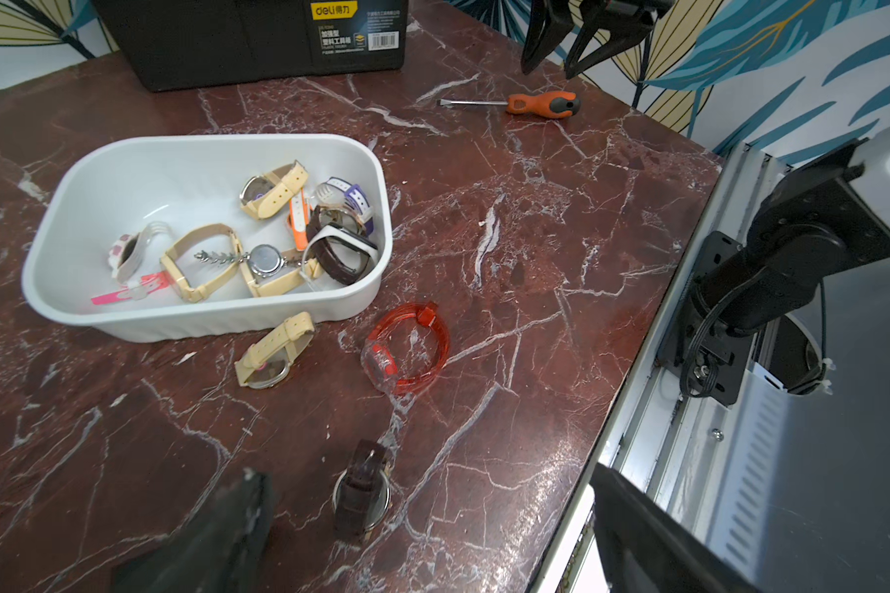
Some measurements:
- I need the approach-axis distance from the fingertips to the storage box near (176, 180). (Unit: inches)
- About 10.1in along the axis.
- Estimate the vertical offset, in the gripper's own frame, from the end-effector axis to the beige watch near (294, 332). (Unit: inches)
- Go 1.7in down.
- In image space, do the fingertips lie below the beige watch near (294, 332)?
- Yes.
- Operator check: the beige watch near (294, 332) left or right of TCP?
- Hmm, left.
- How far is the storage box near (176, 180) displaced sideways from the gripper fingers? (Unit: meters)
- Something like 0.235m to the left.
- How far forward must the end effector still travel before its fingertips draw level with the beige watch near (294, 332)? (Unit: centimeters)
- Approximately 14.0cm.
